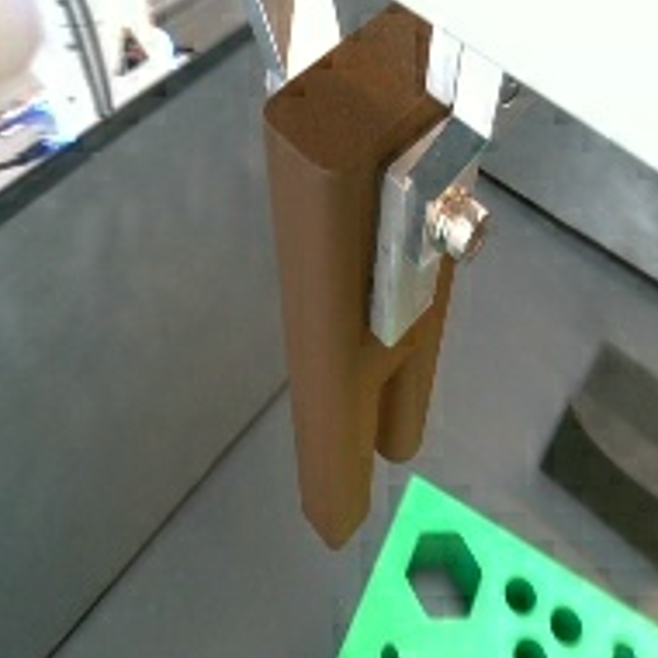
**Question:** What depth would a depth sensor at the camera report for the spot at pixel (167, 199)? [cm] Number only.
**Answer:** 44.8

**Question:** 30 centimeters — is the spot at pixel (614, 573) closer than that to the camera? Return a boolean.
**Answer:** false

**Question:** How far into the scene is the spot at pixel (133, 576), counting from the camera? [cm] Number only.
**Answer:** 42.1

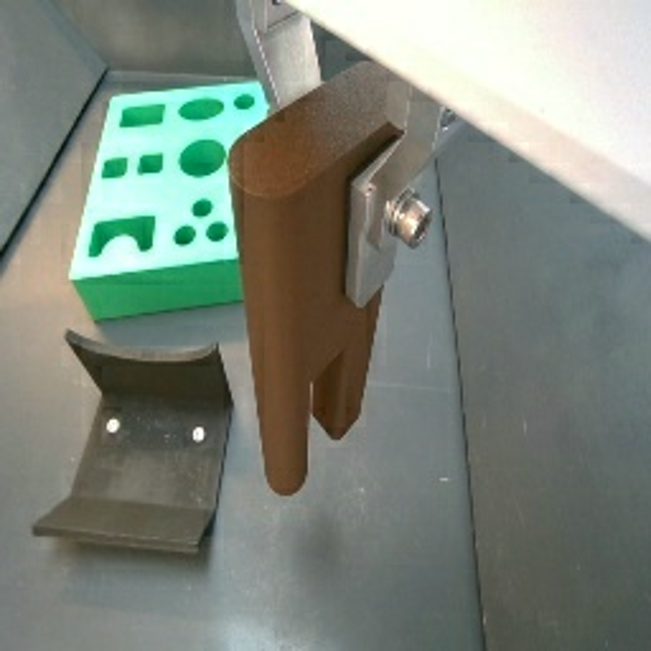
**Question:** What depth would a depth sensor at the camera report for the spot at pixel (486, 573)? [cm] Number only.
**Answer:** 29.0

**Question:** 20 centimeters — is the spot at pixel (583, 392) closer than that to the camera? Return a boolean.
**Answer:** false

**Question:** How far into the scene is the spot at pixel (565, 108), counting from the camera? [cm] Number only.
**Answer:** 6.1

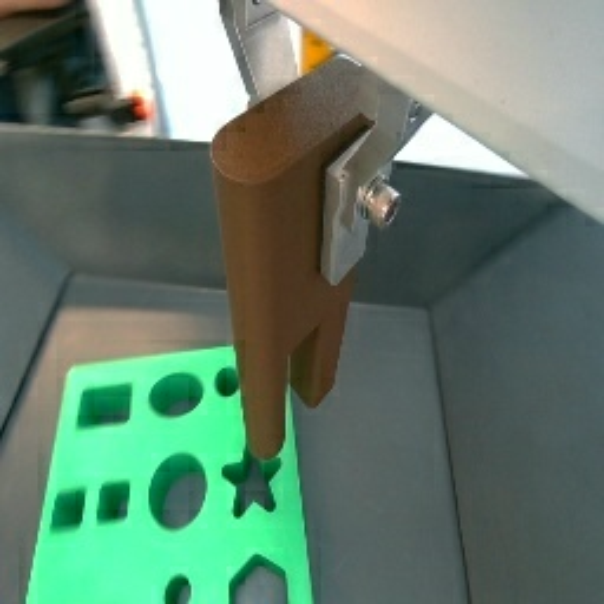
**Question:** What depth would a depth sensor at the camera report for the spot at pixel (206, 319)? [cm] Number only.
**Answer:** 47.9

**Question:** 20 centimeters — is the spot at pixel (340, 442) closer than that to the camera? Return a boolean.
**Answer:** false

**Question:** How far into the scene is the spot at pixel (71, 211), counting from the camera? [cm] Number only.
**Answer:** 45.0

